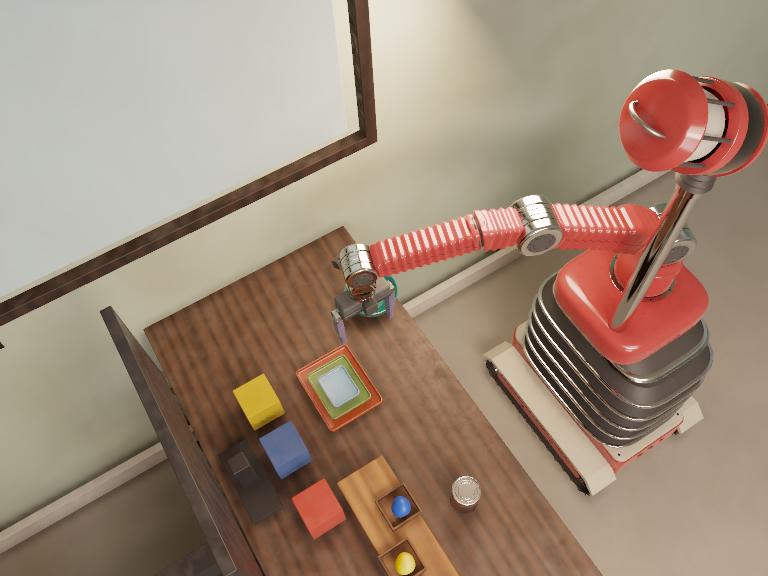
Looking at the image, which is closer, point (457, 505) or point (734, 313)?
point (457, 505)

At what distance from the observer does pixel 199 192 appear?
1.399 meters

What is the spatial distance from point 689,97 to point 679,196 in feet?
1.081

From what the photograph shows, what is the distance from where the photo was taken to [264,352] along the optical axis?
1.917 metres

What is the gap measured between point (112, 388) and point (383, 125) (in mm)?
1133

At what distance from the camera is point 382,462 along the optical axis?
1.694m

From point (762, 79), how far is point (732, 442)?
5.398 ft

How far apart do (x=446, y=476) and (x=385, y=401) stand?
251 mm

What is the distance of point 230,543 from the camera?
123.8 centimetres

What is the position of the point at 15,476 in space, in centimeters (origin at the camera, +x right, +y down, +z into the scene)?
(-115.4, 59.0, 217.2)

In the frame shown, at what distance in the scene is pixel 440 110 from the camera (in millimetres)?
1973

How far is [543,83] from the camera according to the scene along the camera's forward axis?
7.073ft

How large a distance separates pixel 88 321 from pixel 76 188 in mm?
690

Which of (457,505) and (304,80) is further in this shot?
(457,505)

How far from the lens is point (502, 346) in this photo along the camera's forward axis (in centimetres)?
257.5

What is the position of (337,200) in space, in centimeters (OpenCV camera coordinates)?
(-13.6, -25.5, 202.3)

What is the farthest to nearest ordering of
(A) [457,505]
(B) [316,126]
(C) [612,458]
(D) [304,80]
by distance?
(C) [612,458], (A) [457,505], (B) [316,126], (D) [304,80]

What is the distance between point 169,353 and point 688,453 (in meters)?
1.813

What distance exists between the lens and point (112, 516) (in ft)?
7.982

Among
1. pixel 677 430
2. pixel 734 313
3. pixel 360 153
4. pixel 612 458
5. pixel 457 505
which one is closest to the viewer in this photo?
pixel 457 505

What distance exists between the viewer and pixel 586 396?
84.53 inches

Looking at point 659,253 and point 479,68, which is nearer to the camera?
point 659,253

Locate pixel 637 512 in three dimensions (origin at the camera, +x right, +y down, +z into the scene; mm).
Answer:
(867, 768, 2373)
